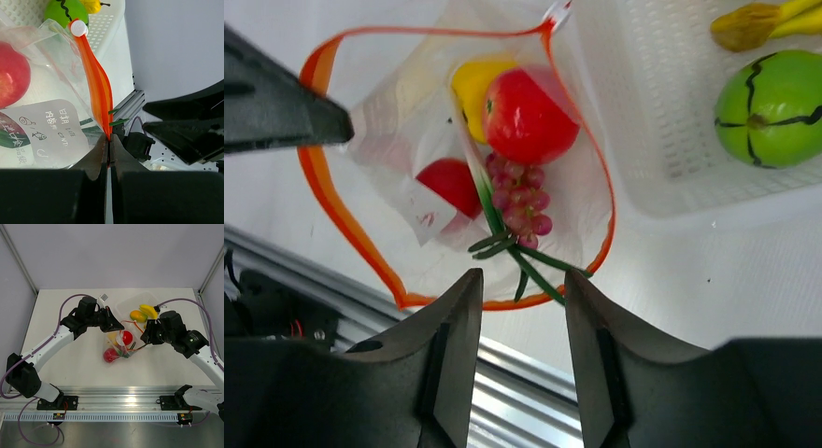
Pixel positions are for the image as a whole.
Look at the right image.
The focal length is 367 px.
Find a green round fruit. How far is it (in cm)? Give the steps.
Location: (770, 108)
Edge pixels: (768, 55), (768, 168)
Apparent size = 168 - 55 = 113 px
Physical size ~ 7.8 cm
Depth = focal length * physical size / apparent size = 367 * 7.8 / 113 = 25.3 cm
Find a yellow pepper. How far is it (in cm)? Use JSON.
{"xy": [471, 84], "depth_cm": 32.4}
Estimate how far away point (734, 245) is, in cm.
32.7
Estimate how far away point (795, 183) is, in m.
0.24
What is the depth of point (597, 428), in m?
0.08
